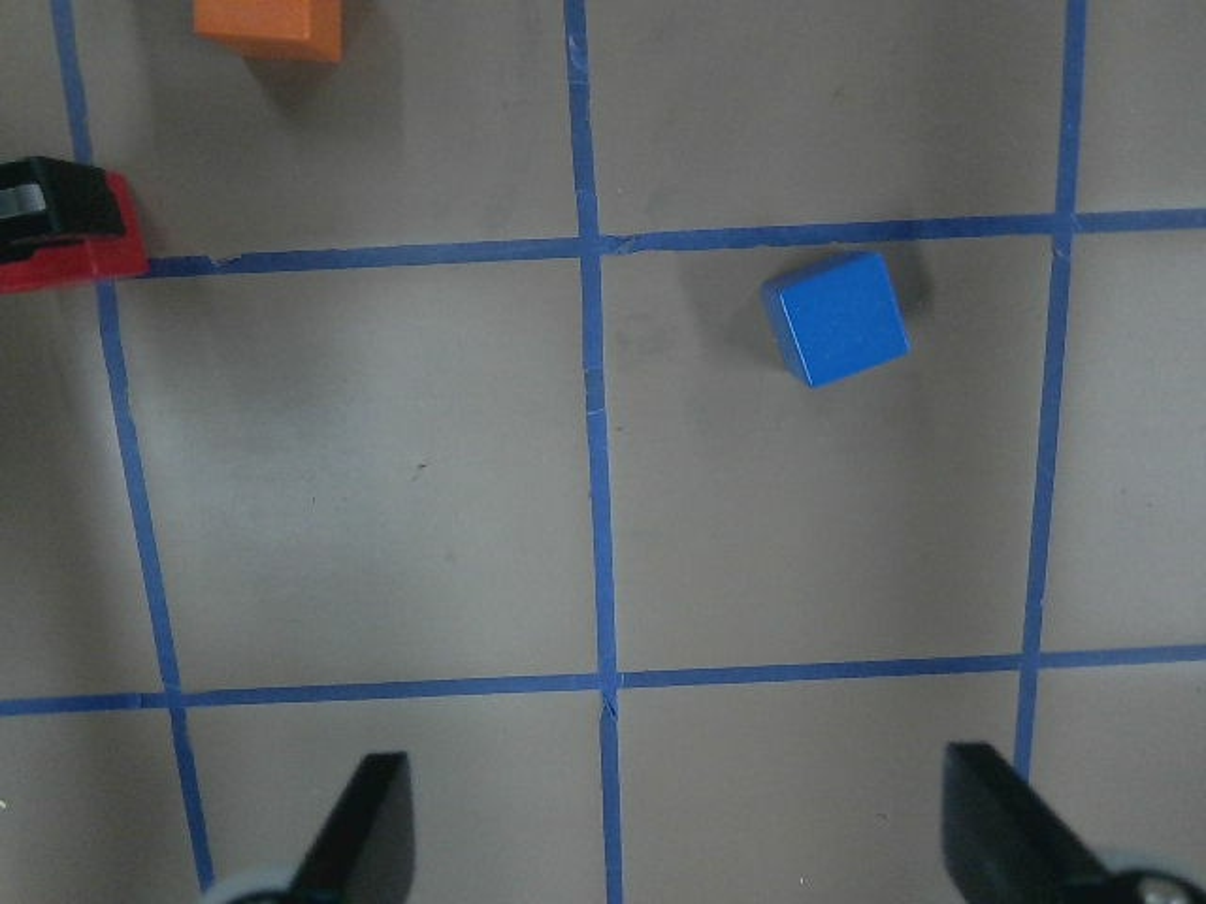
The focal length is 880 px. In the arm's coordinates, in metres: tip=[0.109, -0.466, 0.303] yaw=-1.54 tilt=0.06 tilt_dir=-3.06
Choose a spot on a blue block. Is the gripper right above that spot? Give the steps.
Blue block: pixel (835, 311)
Going straight down, the gripper lands at: (628, 462)
Offset right in the picture ≈ 0.093 m
Offset up in the picture ≈ 0.078 m
Picture right, in the arm's axes = (cos(yaw), sin(yaw)) = (cos(-1.54), sin(-1.54)) = (0.031, -1.000)
Picture up, in the arm's axes = (-sin(yaw), cos(yaw)) = (1.000, 0.031)
Move = offset right · picture right + offset up · picture up = 0.093 · (0.031, -1.000) + 0.078 · (1.000, 0.031) = (0.081, -0.091) m
Target = tip + move = (0.109, -0.466) + (0.081, -0.091) = (0.190, -0.557) m
Distance to move = √(0.081² + (-0.091)²) = 0.122 m
Lined up (within 0.02 m)? 0.122 ≥ 0.02, so no
